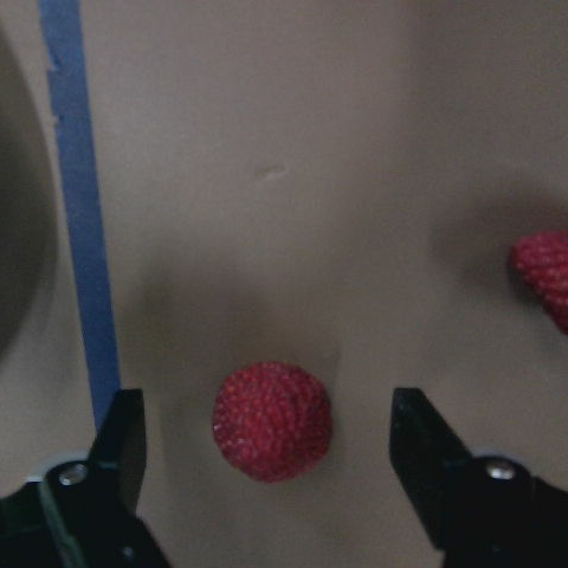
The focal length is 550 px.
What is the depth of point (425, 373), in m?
0.160
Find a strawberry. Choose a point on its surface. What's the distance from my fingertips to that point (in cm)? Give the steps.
Where the fingertips would meet: at (268, 416), depth: about 15.9 cm
Strawberry: at (272, 419), depth: about 14.5 cm
Ahead = object depth - fingertip depth = 14.5 - 15.9 = -1.4 cm
Right of the fingertips: about 0.0 cm
Down from the fingertips: about -0.3 cm
Total distance = sqrt(ahead^2 + right^2 + down^2) = sqrt((-1.4)^2 + 0.0^2 + (-0.3)^2) = 1.4 cm
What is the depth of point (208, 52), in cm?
13.1
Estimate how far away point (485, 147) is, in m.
0.136
